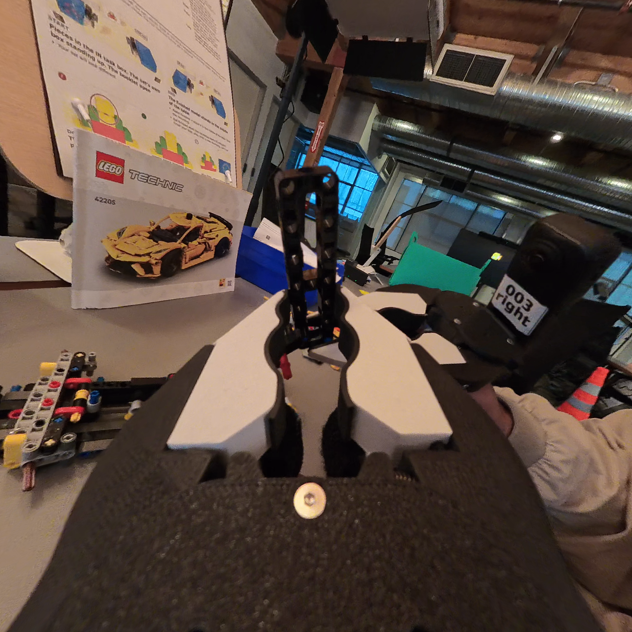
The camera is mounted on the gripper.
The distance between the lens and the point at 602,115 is 250 cm.
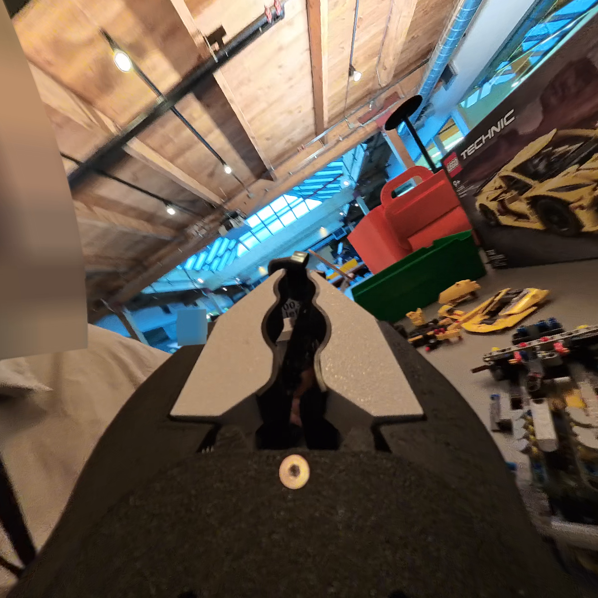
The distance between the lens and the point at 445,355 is 34 cm.
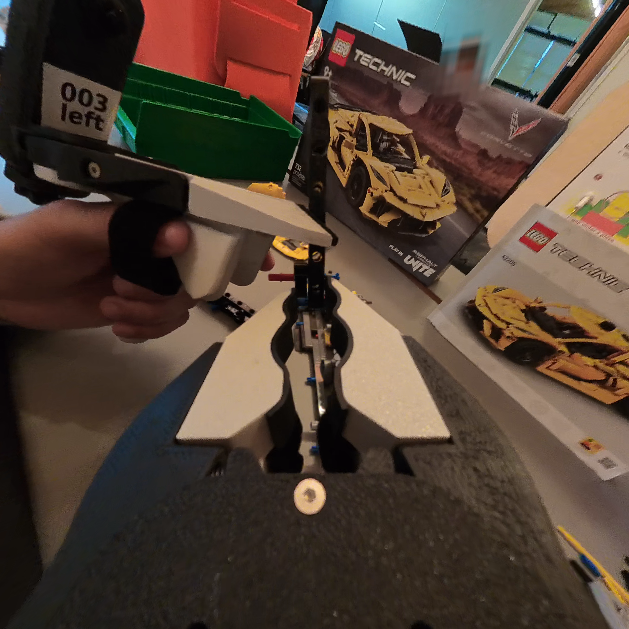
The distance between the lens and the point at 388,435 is 6 cm.
